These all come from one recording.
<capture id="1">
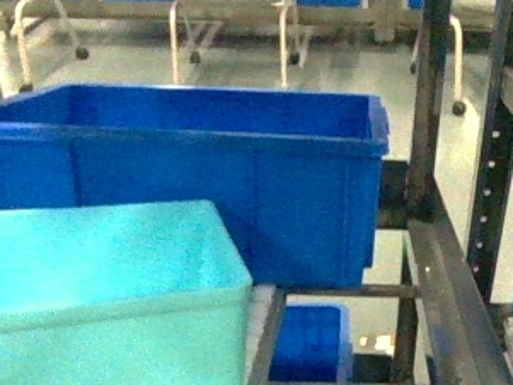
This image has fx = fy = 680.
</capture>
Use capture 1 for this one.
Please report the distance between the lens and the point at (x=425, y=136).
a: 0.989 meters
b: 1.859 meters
a: 0.989 meters
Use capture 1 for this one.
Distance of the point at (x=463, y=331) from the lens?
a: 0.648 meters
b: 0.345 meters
a: 0.648 meters
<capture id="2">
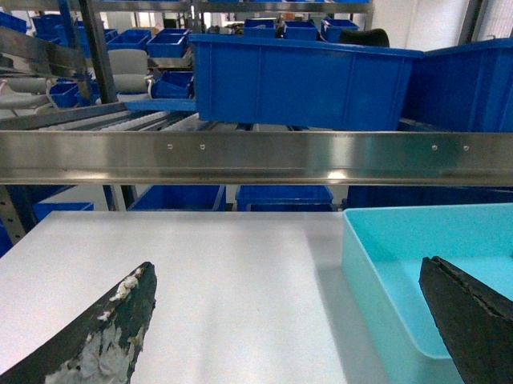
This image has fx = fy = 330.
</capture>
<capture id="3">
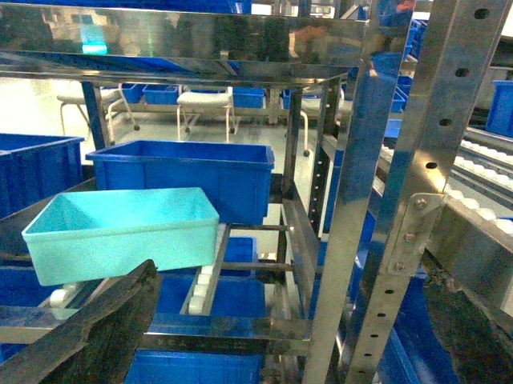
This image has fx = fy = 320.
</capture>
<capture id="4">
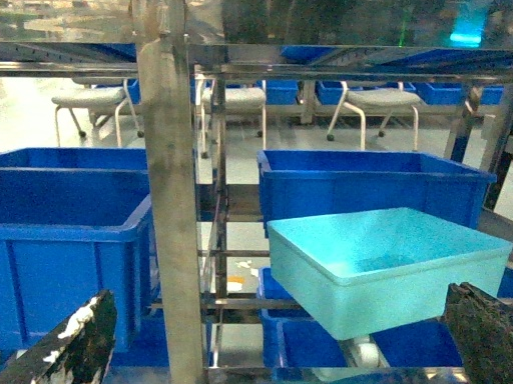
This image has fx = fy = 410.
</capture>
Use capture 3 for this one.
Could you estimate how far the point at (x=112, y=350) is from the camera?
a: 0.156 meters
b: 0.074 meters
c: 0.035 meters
b: 0.074 meters
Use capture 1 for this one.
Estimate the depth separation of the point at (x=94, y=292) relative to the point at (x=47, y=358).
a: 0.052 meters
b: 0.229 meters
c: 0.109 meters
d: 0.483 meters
b: 0.229 meters
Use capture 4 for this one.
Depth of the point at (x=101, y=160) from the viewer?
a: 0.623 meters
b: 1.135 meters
b: 1.135 meters
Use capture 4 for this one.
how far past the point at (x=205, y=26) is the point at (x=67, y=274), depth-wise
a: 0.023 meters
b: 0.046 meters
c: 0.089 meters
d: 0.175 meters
d: 0.175 meters
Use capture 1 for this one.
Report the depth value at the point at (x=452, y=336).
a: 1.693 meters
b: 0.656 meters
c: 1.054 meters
b: 0.656 meters
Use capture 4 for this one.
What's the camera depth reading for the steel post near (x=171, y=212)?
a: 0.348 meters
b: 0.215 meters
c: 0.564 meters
a: 0.348 meters
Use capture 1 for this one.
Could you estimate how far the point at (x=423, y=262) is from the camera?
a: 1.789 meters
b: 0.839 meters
b: 0.839 meters
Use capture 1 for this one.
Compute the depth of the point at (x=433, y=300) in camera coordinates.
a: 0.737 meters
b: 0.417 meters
a: 0.737 meters
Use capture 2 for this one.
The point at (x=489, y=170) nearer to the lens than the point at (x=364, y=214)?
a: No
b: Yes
a: No
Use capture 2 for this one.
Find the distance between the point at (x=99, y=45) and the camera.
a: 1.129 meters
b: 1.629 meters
a: 1.129 meters
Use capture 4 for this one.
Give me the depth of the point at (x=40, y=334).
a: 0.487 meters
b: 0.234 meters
a: 0.487 meters
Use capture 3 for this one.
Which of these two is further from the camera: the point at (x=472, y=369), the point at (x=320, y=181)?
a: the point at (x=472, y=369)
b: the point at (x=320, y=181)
b: the point at (x=320, y=181)
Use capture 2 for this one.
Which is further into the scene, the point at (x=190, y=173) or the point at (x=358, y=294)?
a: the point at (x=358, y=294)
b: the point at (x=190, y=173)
b: the point at (x=190, y=173)
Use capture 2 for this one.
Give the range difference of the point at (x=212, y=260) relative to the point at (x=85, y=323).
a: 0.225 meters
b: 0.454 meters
b: 0.454 meters
